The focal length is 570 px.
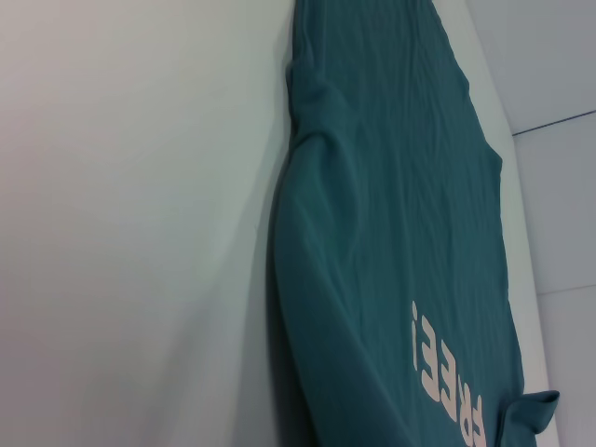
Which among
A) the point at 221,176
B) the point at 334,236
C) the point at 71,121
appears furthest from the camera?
the point at 334,236

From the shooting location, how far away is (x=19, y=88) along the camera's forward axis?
0.474 ft

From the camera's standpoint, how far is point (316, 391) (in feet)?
0.722

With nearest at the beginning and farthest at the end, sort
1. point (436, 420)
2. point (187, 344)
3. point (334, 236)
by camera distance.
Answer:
point (187, 344), point (334, 236), point (436, 420)

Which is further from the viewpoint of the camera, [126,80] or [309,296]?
[309,296]

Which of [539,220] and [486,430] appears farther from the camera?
[539,220]

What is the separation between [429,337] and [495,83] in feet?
2.827

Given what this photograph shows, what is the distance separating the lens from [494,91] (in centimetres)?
111.2

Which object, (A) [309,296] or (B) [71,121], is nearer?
(B) [71,121]

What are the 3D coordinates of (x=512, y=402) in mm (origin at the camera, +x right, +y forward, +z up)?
(227, 590, -181)

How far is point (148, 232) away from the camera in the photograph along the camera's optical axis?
175 mm

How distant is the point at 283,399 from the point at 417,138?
330mm

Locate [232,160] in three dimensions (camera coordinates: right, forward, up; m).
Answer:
(-0.024, 0.227, 0.027)

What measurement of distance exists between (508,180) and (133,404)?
3.179 feet

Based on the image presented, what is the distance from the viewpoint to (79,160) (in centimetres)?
15.7

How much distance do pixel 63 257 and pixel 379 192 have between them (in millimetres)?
257

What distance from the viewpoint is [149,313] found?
168 mm

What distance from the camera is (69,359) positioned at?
0.141m

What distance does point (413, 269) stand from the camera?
40.3cm

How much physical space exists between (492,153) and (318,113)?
61.0 cm

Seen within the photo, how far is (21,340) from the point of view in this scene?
13.1 centimetres

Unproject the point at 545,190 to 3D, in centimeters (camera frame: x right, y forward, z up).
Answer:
(49.7, 112.4, 7.2)

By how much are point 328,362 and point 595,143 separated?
108.7 centimetres
